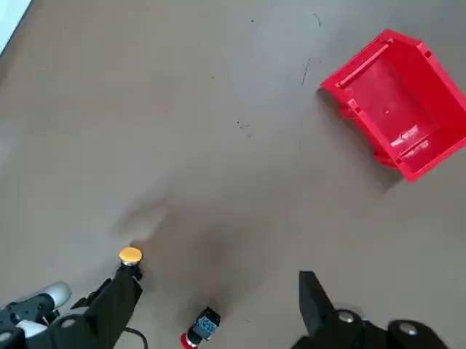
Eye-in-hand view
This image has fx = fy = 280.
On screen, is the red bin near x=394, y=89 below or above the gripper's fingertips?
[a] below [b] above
[b]
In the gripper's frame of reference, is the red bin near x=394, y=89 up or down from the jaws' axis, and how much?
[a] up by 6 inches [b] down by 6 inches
[a]
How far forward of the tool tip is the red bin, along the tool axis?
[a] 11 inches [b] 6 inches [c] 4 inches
[a]
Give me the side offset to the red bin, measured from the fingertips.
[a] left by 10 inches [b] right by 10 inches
[b]
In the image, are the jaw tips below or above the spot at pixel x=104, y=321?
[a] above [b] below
[a]
